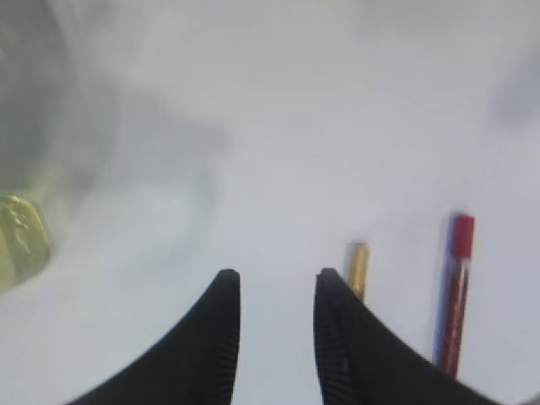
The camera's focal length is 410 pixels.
How much reach is still needed along the approach axis to get level with the gold pen? No need to be exact.
~16 centimeters
The gripper needs to line up with the gold pen; what side-to-side move does that take? No need to be exact.
6 centimeters to the right
